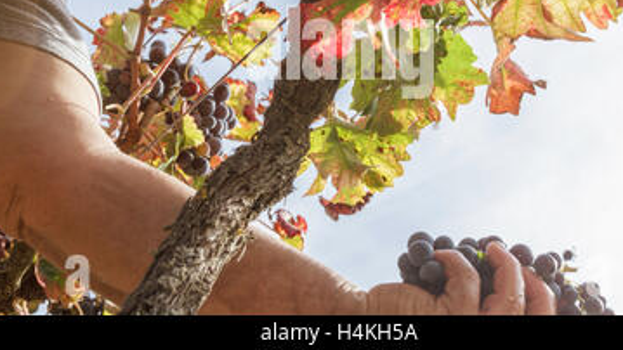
From where this photo was taken, how far away is the hanging grape bunch at pixel 478,259? Reply in plain English.

Estimated at 0.631 m.

